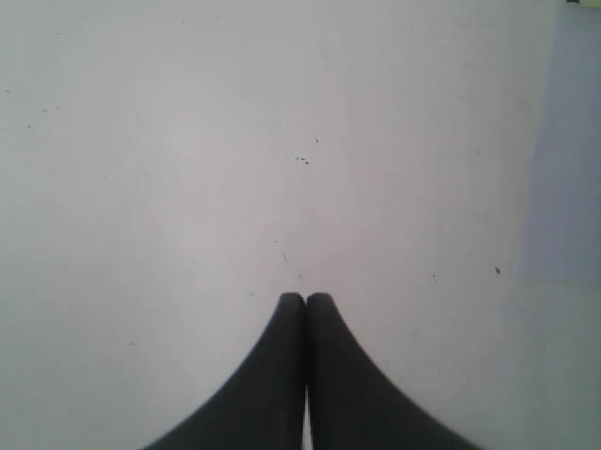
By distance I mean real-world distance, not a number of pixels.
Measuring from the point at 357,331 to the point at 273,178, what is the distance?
0.121 metres

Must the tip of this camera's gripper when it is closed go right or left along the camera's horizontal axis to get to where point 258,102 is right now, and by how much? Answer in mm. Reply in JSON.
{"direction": "left", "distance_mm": 29}

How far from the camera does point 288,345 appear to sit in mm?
90

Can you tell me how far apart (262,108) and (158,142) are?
76 mm

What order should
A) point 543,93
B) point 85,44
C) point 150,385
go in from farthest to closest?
point 150,385, point 85,44, point 543,93

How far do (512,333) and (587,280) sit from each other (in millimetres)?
58

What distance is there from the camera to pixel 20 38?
0.315 meters

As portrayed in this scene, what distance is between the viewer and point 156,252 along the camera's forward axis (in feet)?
1.077

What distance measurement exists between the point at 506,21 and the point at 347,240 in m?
0.169

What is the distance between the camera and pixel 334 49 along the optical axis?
29.7 cm

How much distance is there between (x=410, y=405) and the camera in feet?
0.234

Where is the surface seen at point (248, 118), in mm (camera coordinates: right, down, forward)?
(-34, -57, 309)

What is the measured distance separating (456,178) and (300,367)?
9.47 inches

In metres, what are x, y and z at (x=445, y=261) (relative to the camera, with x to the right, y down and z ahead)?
(0.097, 0.038, 0.310)

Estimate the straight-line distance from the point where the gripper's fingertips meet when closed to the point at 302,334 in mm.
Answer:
26

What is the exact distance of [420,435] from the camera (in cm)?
6.2

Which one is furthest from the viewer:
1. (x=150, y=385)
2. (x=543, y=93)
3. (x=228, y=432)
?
(x=150, y=385)

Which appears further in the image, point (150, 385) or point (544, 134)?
point (150, 385)

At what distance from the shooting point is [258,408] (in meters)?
0.069

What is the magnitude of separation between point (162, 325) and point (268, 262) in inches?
3.60

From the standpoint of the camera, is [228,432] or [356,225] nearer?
[228,432]

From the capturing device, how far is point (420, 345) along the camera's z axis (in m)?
0.319

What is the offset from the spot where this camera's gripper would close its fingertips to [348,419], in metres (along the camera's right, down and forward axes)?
(0.005, -0.001, -0.054)

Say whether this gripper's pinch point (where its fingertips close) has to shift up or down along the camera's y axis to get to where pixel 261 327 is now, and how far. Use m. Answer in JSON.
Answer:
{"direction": "down", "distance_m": 0.056}

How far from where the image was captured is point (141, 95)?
31.3cm

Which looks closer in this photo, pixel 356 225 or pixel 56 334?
pixel 356 225

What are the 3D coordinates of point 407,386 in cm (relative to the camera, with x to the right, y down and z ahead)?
(7.5, 12.7, 32.3)
